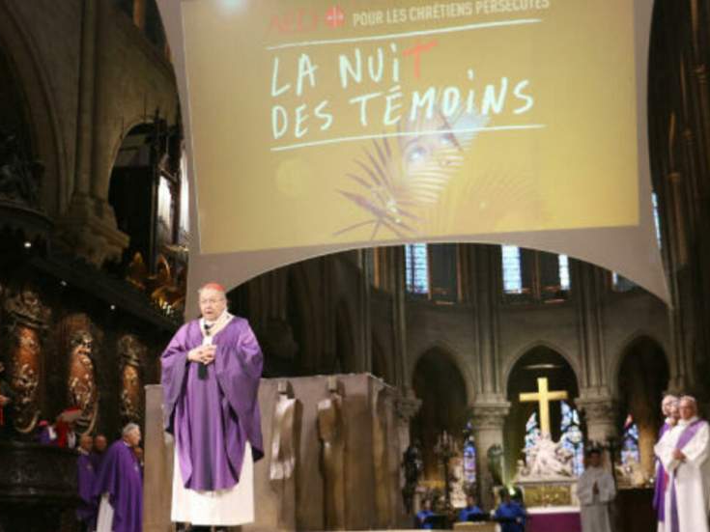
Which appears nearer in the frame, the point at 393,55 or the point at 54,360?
the point at 393,55

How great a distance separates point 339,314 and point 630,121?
871 inches

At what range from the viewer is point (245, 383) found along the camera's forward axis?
23.0 ft

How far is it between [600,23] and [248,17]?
288cm

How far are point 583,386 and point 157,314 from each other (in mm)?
21706

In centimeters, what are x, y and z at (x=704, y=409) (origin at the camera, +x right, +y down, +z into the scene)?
(813, 335, 2662)

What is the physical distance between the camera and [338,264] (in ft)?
99.1

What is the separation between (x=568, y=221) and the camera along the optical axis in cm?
873

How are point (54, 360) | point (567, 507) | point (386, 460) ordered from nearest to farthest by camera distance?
point (386, 460) → point (54, 360) → point (567, 507)

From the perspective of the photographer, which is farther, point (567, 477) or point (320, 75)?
point (567, 477)

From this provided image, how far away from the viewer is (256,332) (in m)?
22.5

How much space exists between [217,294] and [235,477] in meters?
1.14

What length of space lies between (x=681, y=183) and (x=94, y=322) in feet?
63.5

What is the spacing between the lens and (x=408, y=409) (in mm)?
31723

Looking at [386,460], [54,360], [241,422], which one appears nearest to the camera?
[241,422]

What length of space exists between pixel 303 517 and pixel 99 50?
11.2 metres

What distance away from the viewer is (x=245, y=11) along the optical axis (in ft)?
31.5

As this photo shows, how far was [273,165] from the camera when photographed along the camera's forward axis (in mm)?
9334

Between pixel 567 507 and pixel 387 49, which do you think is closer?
pixel 387 49

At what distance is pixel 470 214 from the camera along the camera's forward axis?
29.0 ft

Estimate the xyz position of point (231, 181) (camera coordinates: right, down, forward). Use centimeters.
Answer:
(-102, -70, 945)

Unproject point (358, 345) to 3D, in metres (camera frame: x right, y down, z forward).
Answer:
(0.11, 2.16, 31.28)

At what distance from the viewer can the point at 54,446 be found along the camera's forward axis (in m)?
9.37
